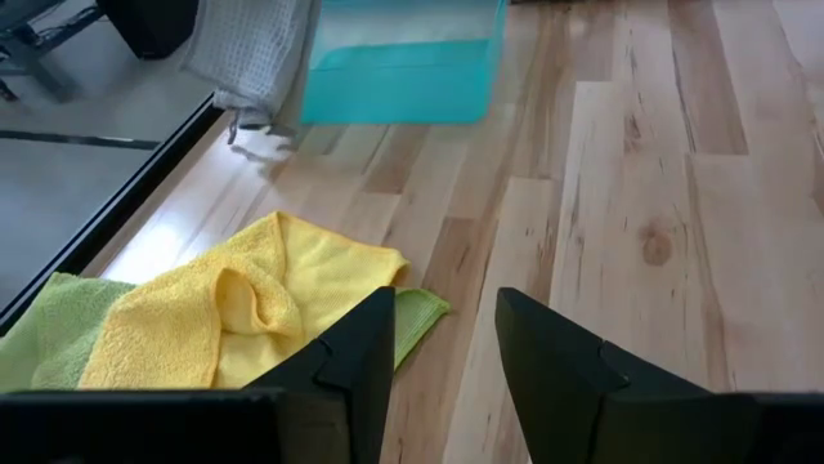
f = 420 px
Prompt: Teleop check: in the wrist view, should I jog up or down to line up with the yellow towel at [207, 326], and how far?
Response: Down: 0.096m.

Prompt: Compute the depth of the yellow towel at [207, 326] in camera coordinates.
Response: 0.277m.

Prompt: Give the horizontal offset in the image from the fingertips to the yellow towel at [207, 326].
Response: Left: 0.149m.

